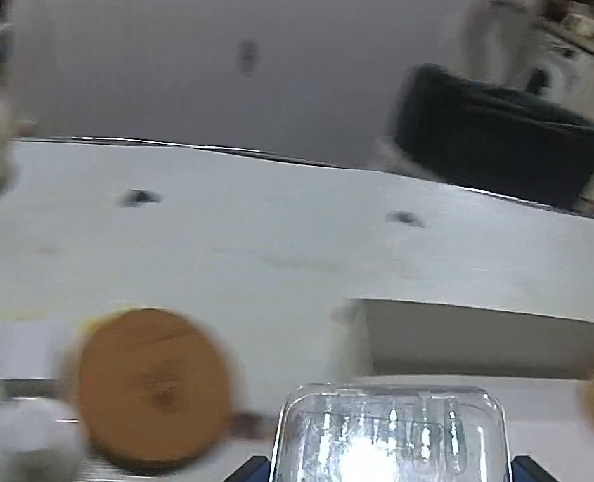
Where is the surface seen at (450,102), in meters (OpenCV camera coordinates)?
(0.208, -0.202, 0.705)

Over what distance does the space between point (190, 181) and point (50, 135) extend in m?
0.83

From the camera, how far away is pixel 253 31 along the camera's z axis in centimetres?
105.9

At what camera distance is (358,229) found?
0.48 meters

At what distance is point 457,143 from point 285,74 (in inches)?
20.03

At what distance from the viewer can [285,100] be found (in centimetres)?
114.8

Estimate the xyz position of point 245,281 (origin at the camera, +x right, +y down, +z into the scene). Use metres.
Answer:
(-0.039, 0.030, 0.393)

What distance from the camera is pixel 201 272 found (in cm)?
39.3

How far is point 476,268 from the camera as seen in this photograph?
0.47m

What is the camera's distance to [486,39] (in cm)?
107.7

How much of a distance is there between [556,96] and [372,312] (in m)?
2.74

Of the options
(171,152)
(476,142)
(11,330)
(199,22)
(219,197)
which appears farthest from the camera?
(199,22)

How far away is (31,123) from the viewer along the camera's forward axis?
1.11 m

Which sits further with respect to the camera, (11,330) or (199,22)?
(199,22)

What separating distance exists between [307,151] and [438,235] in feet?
2.45

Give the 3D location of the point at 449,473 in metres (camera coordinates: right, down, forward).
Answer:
(0.038, 0.059, 0.121)

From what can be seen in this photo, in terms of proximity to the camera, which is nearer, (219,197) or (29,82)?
(219,197)

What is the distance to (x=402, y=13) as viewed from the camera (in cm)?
104.6

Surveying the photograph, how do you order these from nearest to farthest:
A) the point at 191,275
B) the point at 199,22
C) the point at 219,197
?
the point at 191,275 → the point at 219,197 → the point at 199,22

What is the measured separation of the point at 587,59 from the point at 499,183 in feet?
7.00

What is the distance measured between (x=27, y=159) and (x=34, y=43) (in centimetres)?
71.4

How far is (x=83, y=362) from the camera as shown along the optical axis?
0.27 metres

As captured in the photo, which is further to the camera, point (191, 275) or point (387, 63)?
point (387, 63)
